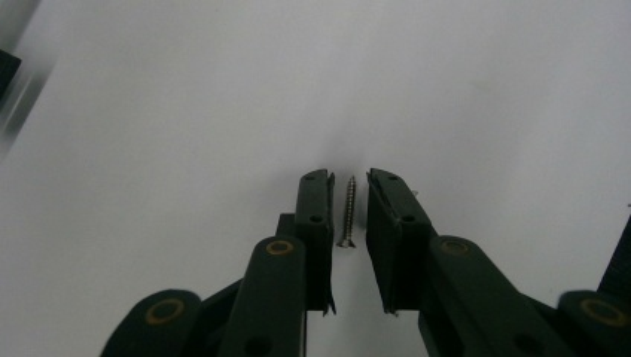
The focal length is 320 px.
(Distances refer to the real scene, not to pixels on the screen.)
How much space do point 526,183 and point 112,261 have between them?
0.14 m

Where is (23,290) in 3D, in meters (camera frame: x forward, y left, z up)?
(0.105, 0.096, -0.037)

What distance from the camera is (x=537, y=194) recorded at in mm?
114

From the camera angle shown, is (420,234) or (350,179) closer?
(420,234)

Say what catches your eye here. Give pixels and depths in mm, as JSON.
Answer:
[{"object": "small screw", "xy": [348, 213], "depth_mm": 106}, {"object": "white table", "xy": [185, 112], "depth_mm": 108}]

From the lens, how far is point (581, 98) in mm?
115

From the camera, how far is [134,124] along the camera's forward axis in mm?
107

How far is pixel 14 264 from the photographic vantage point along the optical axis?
10.5cm

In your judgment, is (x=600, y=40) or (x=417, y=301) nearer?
(x=417, y=301)

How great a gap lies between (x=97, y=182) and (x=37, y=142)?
23mm

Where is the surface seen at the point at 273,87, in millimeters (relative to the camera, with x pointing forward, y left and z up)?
(109, 14, 31)

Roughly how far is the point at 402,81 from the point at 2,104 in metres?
0.13

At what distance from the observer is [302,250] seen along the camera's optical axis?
69 millimetres

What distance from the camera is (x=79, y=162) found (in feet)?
0.35

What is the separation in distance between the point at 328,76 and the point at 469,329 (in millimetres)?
86

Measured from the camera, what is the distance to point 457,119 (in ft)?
0.37

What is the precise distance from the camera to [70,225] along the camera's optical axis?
10.6 cm
